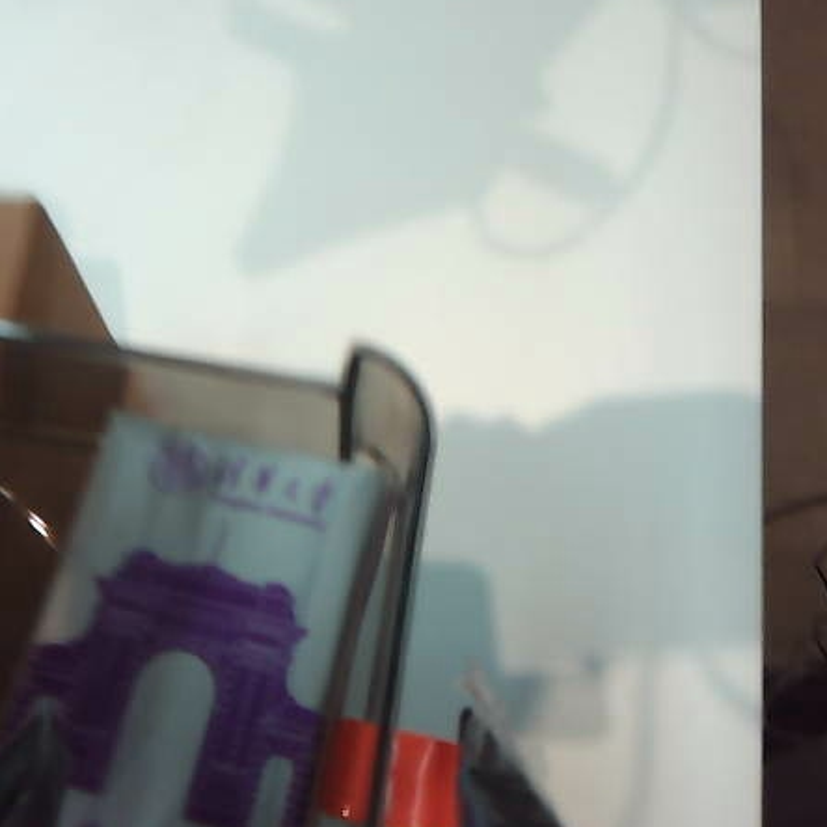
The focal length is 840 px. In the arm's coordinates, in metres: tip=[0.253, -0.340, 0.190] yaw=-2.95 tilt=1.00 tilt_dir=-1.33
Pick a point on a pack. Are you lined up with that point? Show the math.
Pack: pixel (198, 664)
Going straight down, the gripper lands at: (296, 773)
Gap right in the image ≈ -0.016 m
Gap up in the image ≈ 0.015 m
Image right, in the arm's axes = (cos(yaw), sin(yaw)) = (cos(-2.95), sin(-2.95)) = (-0.982, -0.190)
Image up, in the arm's axes = (-sin(yaw), cos(yaw)) = (0.190, -0.982)
Move = gap right · image right + gap up · image up = -0.016 · (-0.982, -0.190) + 0.015 · (0.190, -0.982) = (0.019, -0.012) m
Target = tip + move = (0.253, -0.340) + (0.019, -0.012) = (0.272, -0.352) m
Length of the move = √(0.019² + (-0.012)²) = 0.022 m
Lined up (within 0.02 m)? 0.022 ≥ 0.02, so no
